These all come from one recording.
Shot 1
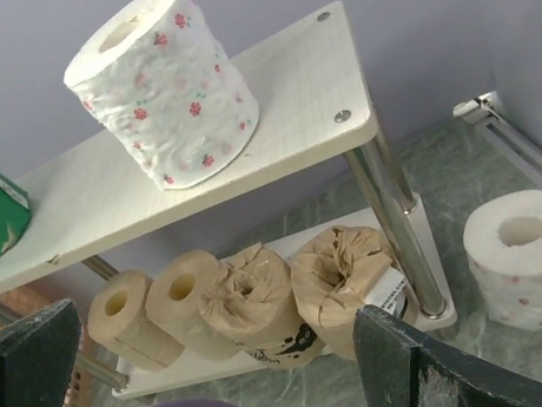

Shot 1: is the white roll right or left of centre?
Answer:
left
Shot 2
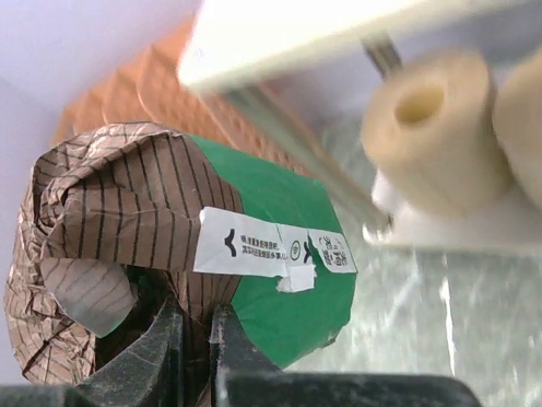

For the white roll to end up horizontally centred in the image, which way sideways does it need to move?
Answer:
left
